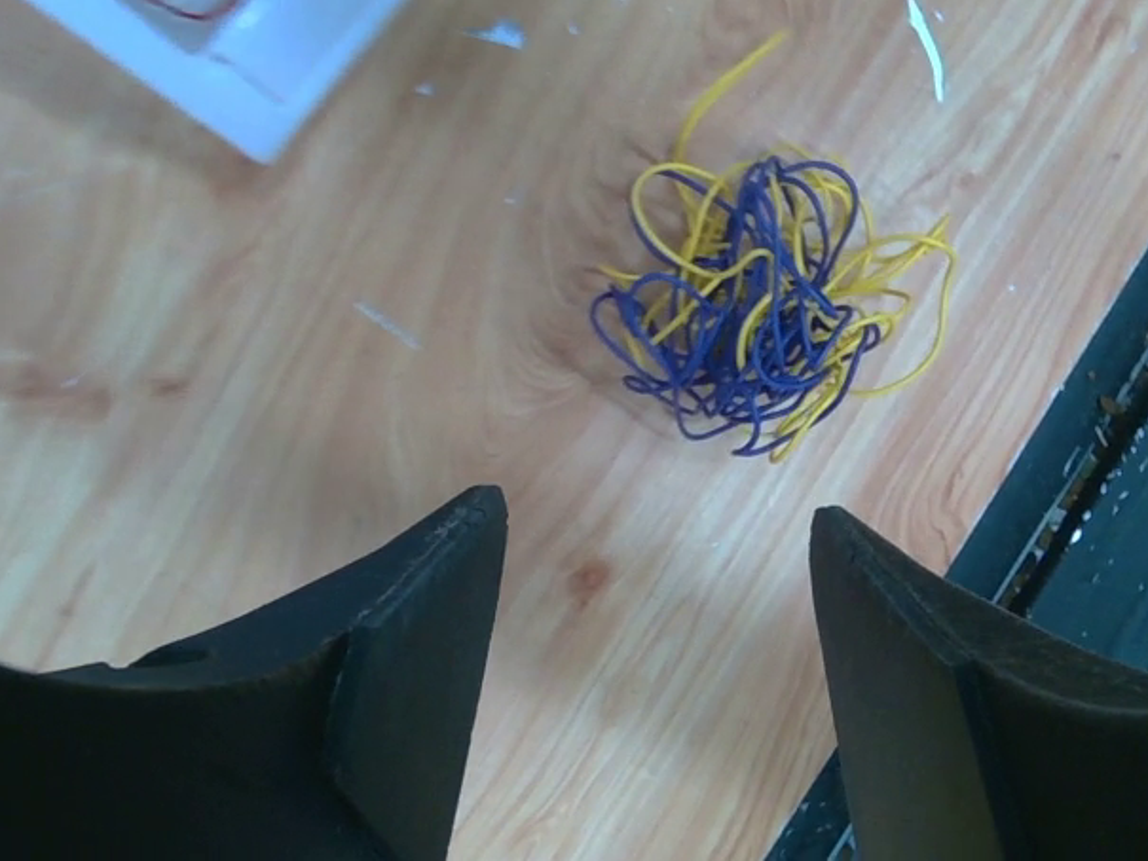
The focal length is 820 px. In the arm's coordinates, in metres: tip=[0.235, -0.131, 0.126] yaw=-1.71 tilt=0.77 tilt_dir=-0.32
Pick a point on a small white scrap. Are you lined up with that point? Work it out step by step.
Small white scrap: pixel (915, 16)
Going straight down, the gripper lands at: (597, 427)
Offset right in the image ~ 0.101 m
Offset up in the image ~ 0.135 m
Image right, in the arm's axes = (cos(yaw), sin(yaw)) = (cos(-1.71), sin(-1.71)) = (-0.139, -0.990)
Image up, in the arm's axes = (-sin(yaw), cos(yaw)) = (0.990, -0.139)
Move = offset right * image right + offset up * image up = 0.101 * (-0.139, -0.990) + 0.135 * (0.990, -0.139) = (0.120, -0.119) m
New position = tip + move = (0.235, -0.131) + (0.120, -0.119) = (0.355, -0.250) m
Distance to move = sqrt(0.120**2 + (-0.119)**2) = 0.169 m
Lined up (within 0.02 m)? 0.169 >= 0.02, so no
